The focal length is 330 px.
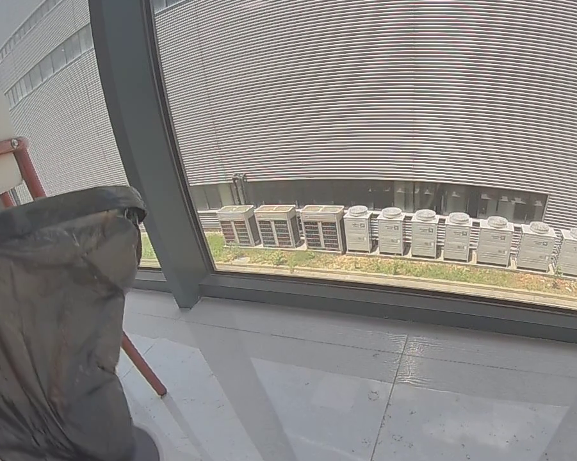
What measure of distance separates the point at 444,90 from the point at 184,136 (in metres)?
0.78

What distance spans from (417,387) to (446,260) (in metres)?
0.38

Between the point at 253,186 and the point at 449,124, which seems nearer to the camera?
the point at 449,124

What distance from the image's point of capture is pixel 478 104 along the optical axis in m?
0.69

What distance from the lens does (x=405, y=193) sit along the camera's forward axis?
85.4cm

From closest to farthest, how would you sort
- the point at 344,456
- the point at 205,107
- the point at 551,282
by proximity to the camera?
the point at 344,456, the point at 551,282, the point at 205,107

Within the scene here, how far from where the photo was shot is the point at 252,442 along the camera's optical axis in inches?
25.43

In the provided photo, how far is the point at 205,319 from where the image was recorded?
113.2cm

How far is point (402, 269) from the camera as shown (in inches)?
36.94

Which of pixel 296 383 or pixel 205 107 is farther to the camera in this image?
pixel 205 107

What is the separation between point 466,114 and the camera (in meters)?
0.71

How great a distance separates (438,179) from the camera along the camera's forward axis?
798mm

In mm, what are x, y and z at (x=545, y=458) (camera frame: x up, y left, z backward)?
(-423, -485, -407)

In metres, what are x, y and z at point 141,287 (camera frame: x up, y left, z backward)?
(-0.216, 0.642, -1.457)

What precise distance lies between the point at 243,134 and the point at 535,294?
3.135 ft

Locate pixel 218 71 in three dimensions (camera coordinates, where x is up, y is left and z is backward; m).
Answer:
(0.453, 0.213, -0.983)

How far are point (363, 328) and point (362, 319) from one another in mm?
44

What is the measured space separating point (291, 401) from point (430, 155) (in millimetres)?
686

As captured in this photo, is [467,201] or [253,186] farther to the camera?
[253,186]

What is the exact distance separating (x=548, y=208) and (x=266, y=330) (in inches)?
33.81

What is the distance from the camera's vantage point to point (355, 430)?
608 mm

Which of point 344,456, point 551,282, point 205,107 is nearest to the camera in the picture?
point 344,456

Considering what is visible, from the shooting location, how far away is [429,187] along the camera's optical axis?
818 mm
